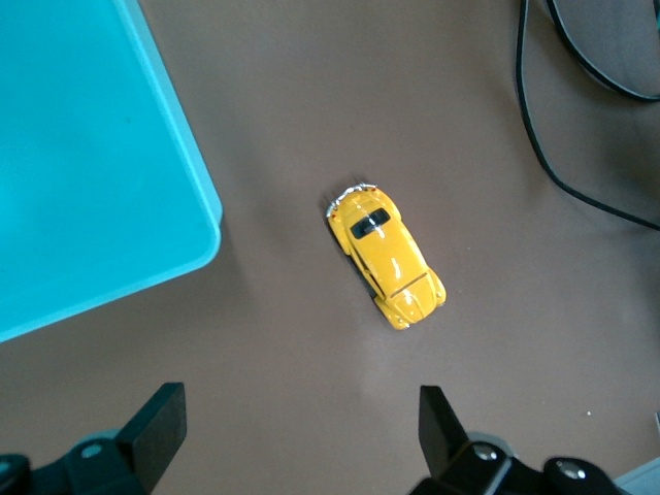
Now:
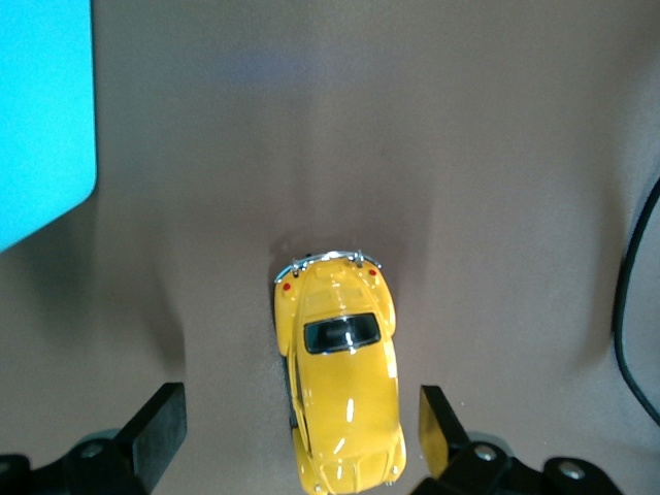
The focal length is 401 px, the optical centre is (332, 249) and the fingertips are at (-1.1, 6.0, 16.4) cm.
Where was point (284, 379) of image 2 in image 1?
[355, 269]
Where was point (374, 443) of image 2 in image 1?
[417, 276]
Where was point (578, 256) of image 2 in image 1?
[492, 129]
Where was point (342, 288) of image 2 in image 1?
[361, 203]
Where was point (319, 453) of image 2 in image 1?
[389, 293]
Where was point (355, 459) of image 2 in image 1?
[411, 290]
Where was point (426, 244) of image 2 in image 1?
[398, 164]
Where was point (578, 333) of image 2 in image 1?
[519, 175]
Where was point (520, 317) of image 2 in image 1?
[477, 181]
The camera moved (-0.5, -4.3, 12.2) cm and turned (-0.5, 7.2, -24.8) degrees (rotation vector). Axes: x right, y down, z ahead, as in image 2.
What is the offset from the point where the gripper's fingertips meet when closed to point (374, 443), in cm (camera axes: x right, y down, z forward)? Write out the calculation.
Same point in image 1: (417, 276)
Lens distortion: small
With the camera's turn undone = (417, 276) rotated by (0.5, -7.2, 24.8) degrees = (349, 294)
Parallax in y = 294 - 443 = -149 px
Pixels from centre = 294 - 249 = 45 px
Depth = (focal length * move down - pixels from centre * move ahead) / parallax = (401 * (-4.3) - 45 * 12.2) / (-149) = (-1724.3 - 549) / (-149) = -2273.3 / (-149) = 15.3 cm
Right of the camera = (x - centre x) * depth / focal length = (374 - 332) * 15.3 / 401 = 1.6 cm
Down from the camera = (y - centre y) * depth / focal length = (443 - 249) * 15.3 / 401 = 7.4 cm
Offset = (right, down, depth) - fingertips = (1.6, 7.4, 15.3) - (-1.1, 6.0, 16.4) = (2.7, 1.4, -1.1) cm
Between the fingers? maybe
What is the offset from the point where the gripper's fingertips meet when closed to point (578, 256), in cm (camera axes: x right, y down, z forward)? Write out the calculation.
Same point in image 1: (492, 129)
Lens distortion: small
With the camera's turn undone = (492, 129) rotated by (0.5, -7.2, 24.8) degrees = (472, 195)
Parallax in x = 472 - 578 = -106 px
Pixels from centre = 472 - 332 = 140 px
Depth = (focal length * move right - pixels from centre * move ahead) / parallax = (401 * (-0.5) - 140 * 12.2) / (-106) = (-200.5 - 1708) / (-106) = -1908.5 / (-106) = 18.0 cm
Right of the camera: about 11.2 cm
Down from the camera: about 0.3 cm
Offset = (right, down, depth) - fingertips = (11.2, 0.3, 18.0) - (-1.1, 6.0, 16.4) = (12.3, -5.7, 1.6) cm
Between the fingers? no
